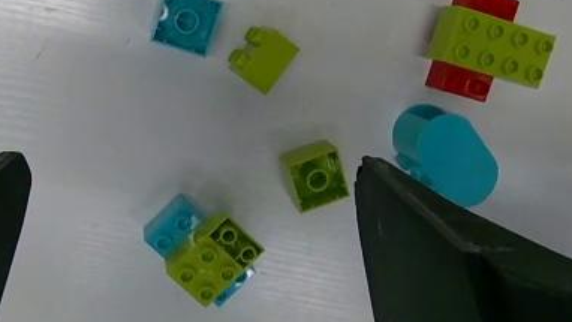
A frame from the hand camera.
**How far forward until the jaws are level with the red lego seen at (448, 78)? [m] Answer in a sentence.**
The remaining forward travel before the fingers are even with the red lego seen at (448, 78) is 0.150 metres.

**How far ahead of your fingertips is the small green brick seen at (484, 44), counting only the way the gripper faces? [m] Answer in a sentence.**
The forward offset of the small green brick seen at (484, 44) from the gripper's fingertips along the gripper's axis is 0.151 metres.

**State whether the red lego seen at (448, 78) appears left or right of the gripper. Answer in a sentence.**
To center on the red lego seen at (448, 78), the arm must translate right.

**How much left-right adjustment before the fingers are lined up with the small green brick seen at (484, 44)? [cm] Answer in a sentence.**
The left-right offset of the small green brick seen at (484, 44) with respect to the end effector is 15.9 centimetres to the right.

